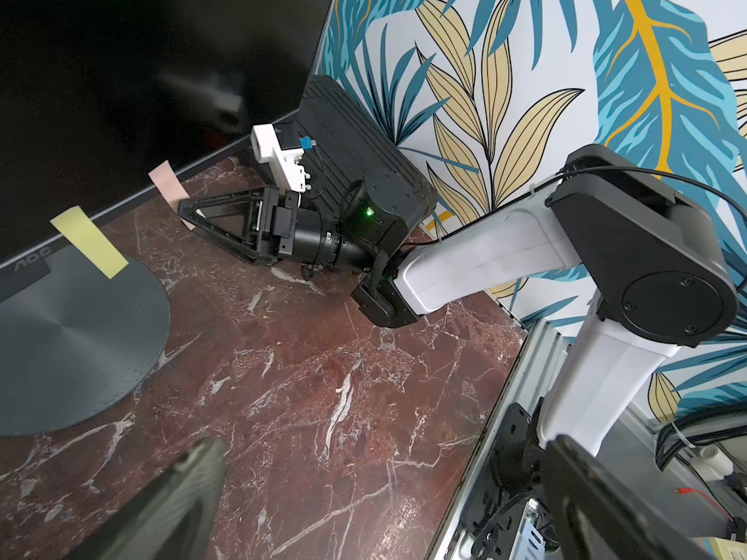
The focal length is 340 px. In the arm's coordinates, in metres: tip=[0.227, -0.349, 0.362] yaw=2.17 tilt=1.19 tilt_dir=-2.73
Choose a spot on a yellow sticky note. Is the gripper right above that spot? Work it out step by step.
Yellow sticky note: pixel (88, 242)
Where the gripper would land: (239, 519)
Offset right in the image ~ -0.173 m
Offset up in the image ~ 0.157 m
Image right, in the arm's axes = (cos(yaw), sin(yaw)) = (cos(2.17), sin(2.17)) = (-0.564, 0.826)
Image up, in the arm's axes = (-sin(yaw), cos(yaw)) = (-0.826, -0.564)
Move = offset right * image right + offset up * image up = -0.173 * (-0.564, 0.826) + 0.157 * (-0.826, -0.564) = (-0.032, -0.231) m
Target = tip + move = (0.227, -0.349) + (-0.032, -0.231) = (0.195, -0.580) m
Length of the move = sqrt((-0.032)**2 + (-0.231)**2) = 0.233 m
Lined up (within 0.02 m)? 0.233 >= 0.02, so no
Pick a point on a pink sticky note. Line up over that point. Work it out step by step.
Pink sticky note: pixel (168, 182)
Where the gripper would land: (239, 519)
Offset right in the image ~ -0.141 m
Offset up in the image ~ 0.227 m
Image right, in the arm's axes = (cos(yaw), sin(yaw)) = (cos(2.17), sin(2.17)) = (-0.564, 0.826)
Image up, in the arm's axes = (-sin(yaw), cos(yaw)) = (-0.826, -0.564)
Move = offset right * image right + offset up * image up = -0.141 * (-0.564, 0.826) + 0.227 * (-0.826, -0.564) = (-0.108, -0.244) m
Target = tip + move = (0.227, -0.349) + (-0.108, -0.244) = (0.119, -0.593) m
Length of the move = sqrt((-0.108)**2 + (-0.244)**2) = 0.267 m
Lined up already (within 0.02 m)? 0.267 >= 0.02, so no
